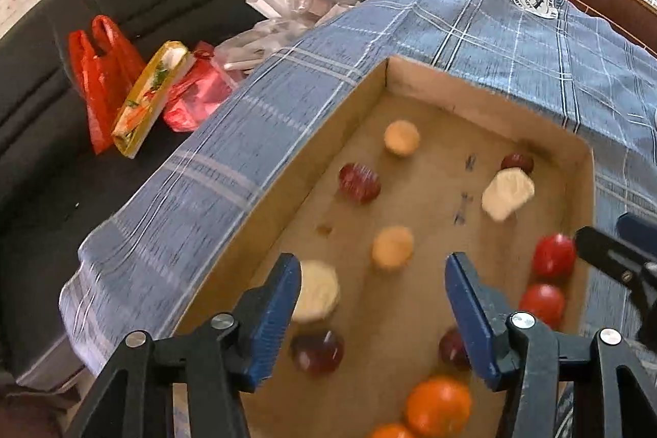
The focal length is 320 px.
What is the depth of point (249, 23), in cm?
81.1
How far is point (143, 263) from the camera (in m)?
0.17
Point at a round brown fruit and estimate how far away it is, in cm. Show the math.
Position in the image: (360, 185)
Endpoints: (340, 169), (377, 195)
Size in pixels = √((377 - 340)² + (195 - 169)²) = 45 px
Actual size ≈ 3.2 cm
Distance from the camera = focal length × actual size / size in pixels = 320 × 3.2 / 45 = 22.8 cm
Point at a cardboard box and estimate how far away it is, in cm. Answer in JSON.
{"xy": [309, 427], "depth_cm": 13.8}
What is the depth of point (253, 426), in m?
0.13
